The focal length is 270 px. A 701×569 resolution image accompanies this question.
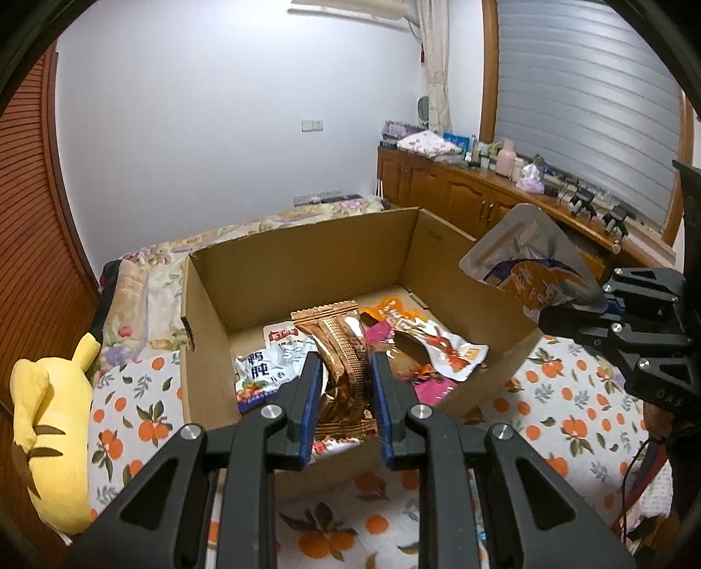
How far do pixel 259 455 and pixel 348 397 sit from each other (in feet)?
0.189

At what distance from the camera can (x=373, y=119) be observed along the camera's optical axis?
1885 mm

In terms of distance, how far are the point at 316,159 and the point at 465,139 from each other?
1137mm

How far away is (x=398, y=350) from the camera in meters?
0.281

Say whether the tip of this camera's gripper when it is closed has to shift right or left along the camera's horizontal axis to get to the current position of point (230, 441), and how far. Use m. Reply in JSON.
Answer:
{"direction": "left", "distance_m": 0.037}

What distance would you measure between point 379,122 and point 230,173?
4.147ft

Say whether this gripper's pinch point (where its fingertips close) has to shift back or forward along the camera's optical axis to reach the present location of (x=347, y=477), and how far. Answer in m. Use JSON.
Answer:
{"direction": "forward", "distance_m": 0.044}

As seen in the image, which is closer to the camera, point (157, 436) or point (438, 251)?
point (157, 436)

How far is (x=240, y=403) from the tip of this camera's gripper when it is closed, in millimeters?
157

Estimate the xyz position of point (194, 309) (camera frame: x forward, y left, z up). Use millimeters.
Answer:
(205, 133, -16)

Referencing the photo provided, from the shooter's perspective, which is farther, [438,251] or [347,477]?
[438,251]

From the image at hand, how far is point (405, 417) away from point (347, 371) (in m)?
0.039

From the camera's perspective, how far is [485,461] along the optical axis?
0.201 ft

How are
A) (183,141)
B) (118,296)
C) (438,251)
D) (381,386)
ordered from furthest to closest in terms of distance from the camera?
(183,141) > (118,296) > (438,251) > (381,386)

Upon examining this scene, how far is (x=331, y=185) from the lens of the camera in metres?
2.103

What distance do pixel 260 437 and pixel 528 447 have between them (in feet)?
0.261

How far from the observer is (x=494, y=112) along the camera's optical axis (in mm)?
1389

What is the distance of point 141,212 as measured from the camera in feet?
4.718

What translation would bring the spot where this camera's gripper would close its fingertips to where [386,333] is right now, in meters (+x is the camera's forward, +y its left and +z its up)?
(0.166, -0.042, -0.013)

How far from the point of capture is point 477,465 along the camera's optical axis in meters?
0.064

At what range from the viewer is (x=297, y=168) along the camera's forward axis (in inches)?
73.99

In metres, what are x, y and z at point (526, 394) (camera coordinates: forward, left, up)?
(0.252, -0.211, -0.124)

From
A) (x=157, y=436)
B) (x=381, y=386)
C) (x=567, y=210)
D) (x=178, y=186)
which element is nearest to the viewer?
(x=381, y=386)

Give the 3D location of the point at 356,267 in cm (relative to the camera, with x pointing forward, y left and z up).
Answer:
(36.0, -1.1, 3.1)

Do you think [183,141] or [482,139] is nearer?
[183,141]

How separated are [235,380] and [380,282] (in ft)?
0.792

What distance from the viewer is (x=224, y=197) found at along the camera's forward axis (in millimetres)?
1729
